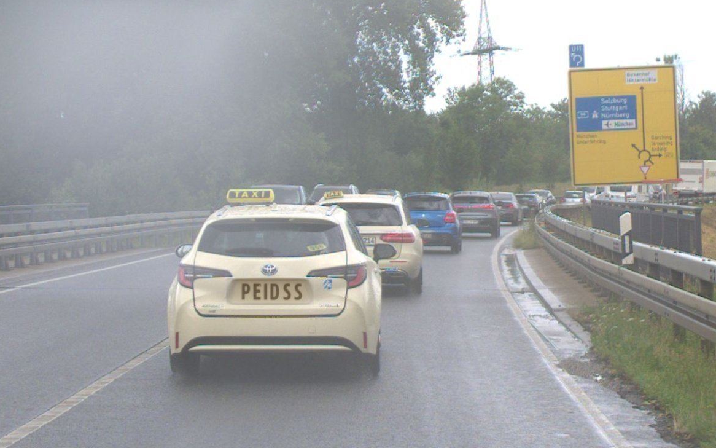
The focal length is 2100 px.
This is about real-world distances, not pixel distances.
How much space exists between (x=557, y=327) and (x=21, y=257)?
1625 centimetres

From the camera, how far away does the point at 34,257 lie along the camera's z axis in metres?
39.2

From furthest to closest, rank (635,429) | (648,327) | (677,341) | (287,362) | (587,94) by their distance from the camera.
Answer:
(587,94)
(648,327)
(677,341)
(287,362)
(635,429)

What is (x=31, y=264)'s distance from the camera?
127 feet

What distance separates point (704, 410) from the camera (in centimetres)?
1442

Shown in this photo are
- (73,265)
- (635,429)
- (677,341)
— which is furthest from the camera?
(73,265)

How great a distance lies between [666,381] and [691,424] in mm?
2121

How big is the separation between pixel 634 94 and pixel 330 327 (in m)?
64.7

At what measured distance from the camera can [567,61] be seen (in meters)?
80.0

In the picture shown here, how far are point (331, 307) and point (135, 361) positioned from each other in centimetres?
332

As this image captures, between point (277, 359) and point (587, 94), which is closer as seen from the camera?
point (277, 359)

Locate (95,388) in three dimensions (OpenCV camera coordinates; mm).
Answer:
(-2059, 1284, 16505)

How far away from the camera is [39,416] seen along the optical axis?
14457mm

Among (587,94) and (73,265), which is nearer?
(73,265)

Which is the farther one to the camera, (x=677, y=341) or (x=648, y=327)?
(x=648, y=327)

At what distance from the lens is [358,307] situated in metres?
16.6

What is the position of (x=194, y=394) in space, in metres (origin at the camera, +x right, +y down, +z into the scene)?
(-1.28, 1.32, 16.47)

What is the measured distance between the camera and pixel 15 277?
3456 cm

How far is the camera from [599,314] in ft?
81.5

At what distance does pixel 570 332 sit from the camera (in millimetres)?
23202

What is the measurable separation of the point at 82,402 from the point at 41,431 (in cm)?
193

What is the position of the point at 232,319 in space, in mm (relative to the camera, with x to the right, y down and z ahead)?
(-988, 748, 16541)

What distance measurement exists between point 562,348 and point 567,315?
16.2ft
